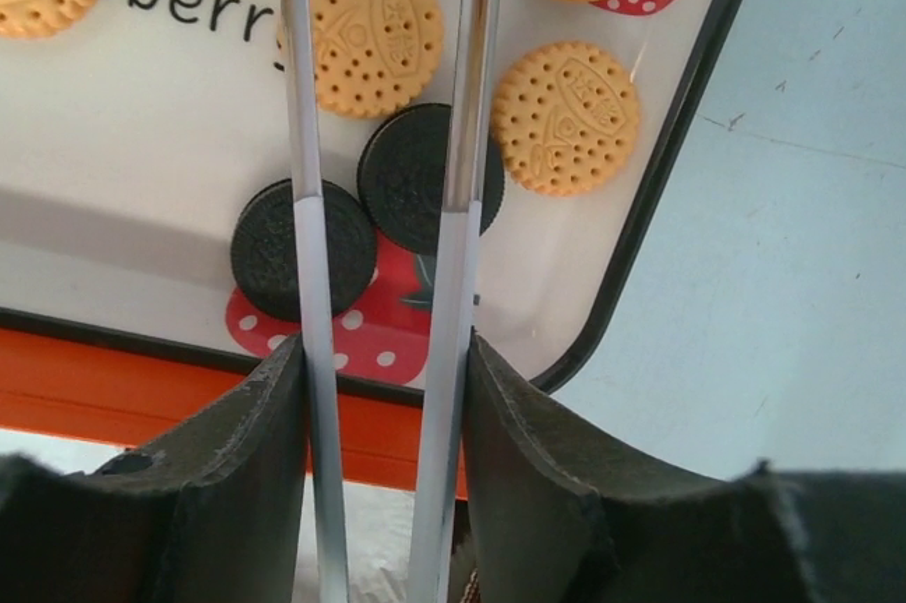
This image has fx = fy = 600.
**aligned with the black cookie at (263, 246) within 2.3 centimetres? Return JSON.**
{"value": false}

**How far forward is the strawberry tray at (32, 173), measured from the fingertips along where the gripper points? In cm, please. Return JSON.**
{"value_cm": 5.5}

**Work out how far left or right the golden cookie at (567, 99) is from the claw. In cm, please. Return JSON. Positive means right.**
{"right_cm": 5.6}

**From the jaws, how far left or right is the strawberry tray? In cm, please. Return JSON. Use signs: + is right.**
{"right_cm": -10.6}

**Question for the scene: gripper goes 7 centimetres ahead in its facing direction — is the black cookie at (263, 246) still beyond it? Return JSON.**
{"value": false}

**Is the golden cookie at (567, 99) beyond where the jaws end up after a 13 centimetres advance along their pointing direction? Return JSON.**
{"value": false}

